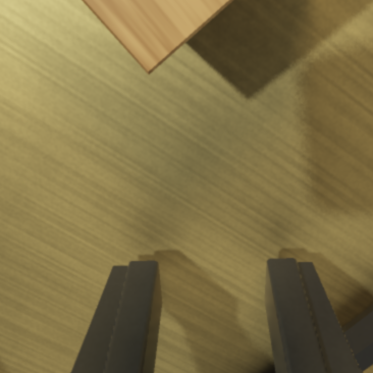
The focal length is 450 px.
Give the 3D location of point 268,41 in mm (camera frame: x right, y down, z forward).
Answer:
(15, -27, 81)

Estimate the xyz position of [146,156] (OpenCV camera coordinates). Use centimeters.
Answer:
(-0.8, -0.6, 9.4)

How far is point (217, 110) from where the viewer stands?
0.09m

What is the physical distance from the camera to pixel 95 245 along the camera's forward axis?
0.10 m

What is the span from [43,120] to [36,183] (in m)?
0.01

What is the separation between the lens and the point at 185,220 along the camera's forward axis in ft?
0.33

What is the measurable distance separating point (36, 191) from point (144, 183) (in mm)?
24

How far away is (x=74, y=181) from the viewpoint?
0.10m

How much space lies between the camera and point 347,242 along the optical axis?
0.10 metres

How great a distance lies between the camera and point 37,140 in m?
0.09

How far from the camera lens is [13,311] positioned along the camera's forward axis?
116 millimetres

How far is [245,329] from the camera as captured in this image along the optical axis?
114mm

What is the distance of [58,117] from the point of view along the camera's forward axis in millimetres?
91

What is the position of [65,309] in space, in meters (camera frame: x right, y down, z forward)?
(-0.030, 0.031, 0.114)
